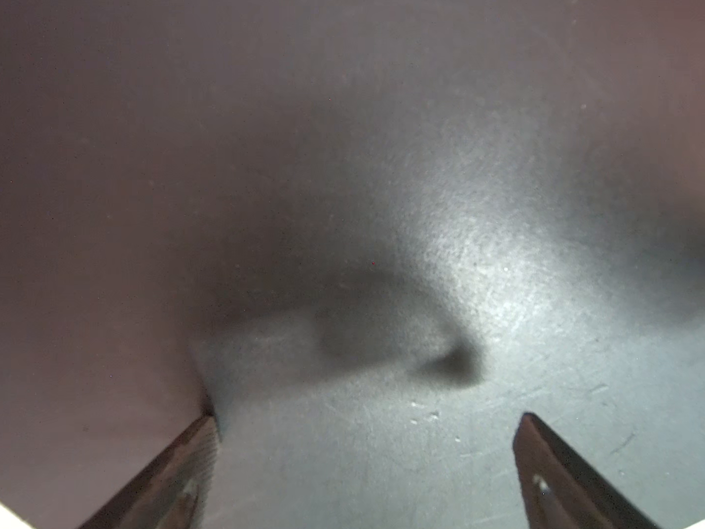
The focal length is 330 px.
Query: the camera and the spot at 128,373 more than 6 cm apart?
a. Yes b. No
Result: a.
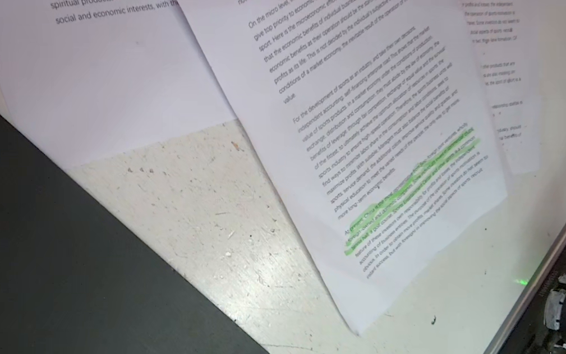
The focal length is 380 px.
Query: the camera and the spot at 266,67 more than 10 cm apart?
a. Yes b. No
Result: a.
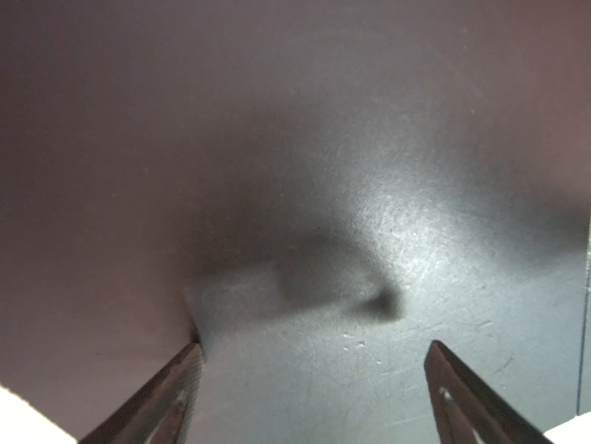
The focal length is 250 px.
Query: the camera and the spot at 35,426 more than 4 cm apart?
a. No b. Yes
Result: b.
